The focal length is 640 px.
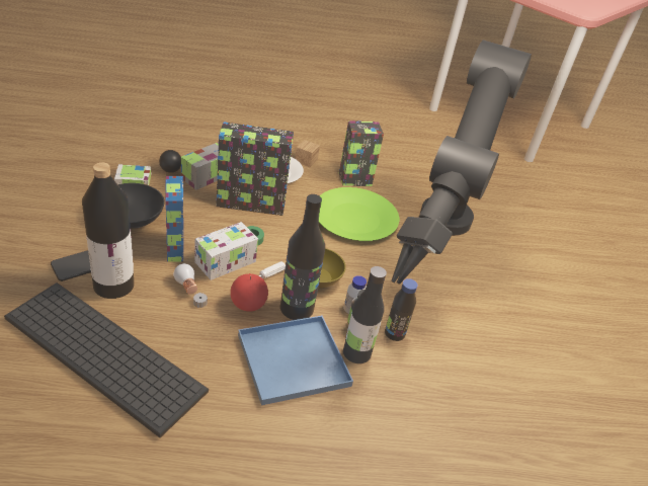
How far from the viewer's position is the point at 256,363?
1.272m

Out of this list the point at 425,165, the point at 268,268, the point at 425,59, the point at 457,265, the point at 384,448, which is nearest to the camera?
the point at 384,448

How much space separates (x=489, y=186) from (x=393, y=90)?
604 millimetres

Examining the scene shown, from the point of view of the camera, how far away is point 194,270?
1455 millimetres

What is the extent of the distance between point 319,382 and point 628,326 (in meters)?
0.762

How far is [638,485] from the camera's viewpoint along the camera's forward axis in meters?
1.191

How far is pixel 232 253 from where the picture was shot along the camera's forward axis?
1431 millimetres

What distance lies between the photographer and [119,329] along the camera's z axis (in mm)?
1274

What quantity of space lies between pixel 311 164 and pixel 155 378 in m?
0.860

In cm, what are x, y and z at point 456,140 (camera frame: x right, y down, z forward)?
(28.1, -21.9, 137.4)

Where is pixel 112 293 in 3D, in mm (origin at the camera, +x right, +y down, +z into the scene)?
(-451, 107, 1343)

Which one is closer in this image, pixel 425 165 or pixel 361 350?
pixel 361 350

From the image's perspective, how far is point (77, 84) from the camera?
2.038m

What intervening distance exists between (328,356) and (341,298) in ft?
0.593

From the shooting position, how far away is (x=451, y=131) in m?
2.125

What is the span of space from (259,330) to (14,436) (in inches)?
19.66

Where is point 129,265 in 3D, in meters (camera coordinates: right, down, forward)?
(-0.412, 0.048, 1.330)

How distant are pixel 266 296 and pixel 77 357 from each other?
1.311 feet

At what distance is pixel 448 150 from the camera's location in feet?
4.439

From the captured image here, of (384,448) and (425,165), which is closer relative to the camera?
(384,448)

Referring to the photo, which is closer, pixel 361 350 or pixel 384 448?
pixel 384 448

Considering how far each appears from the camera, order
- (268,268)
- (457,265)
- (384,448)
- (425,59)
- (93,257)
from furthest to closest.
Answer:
(425,59), (457,265), (268,268), (93,257), (384,448)

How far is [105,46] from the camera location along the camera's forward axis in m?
2.278
